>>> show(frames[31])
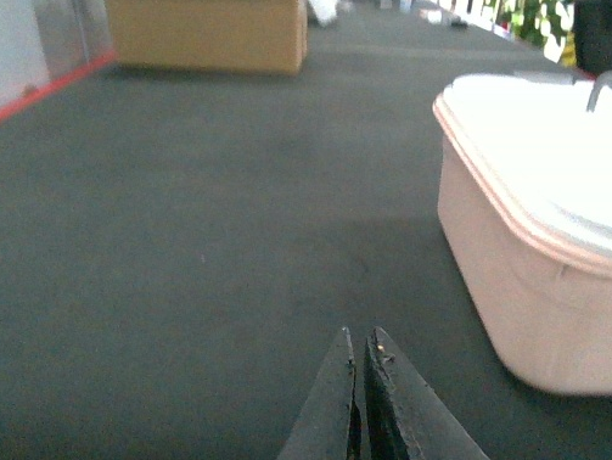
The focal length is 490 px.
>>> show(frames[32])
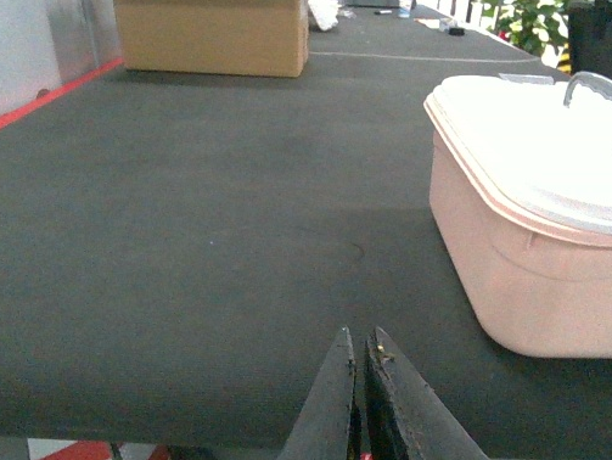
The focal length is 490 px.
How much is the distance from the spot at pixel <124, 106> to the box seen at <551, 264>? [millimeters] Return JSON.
{"result_mm": 914}
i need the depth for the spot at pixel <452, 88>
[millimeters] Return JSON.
{"result_mm": 520}
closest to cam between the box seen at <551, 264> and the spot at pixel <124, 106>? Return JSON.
{"result": "box seen at <551, 264>"}
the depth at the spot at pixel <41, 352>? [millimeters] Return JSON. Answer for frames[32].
{"result_mm": 417}
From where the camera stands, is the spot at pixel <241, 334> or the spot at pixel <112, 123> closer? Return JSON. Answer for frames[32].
{"result": "spot at pixel <241, 334>"}
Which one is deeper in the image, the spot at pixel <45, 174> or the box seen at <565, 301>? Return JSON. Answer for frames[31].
{"result": "spot at pixel <45, 174>"}
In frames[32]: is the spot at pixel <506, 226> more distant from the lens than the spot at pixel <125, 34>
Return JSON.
{"result": false}
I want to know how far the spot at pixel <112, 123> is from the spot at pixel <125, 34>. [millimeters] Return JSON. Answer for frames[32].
{"result_mm": 433}
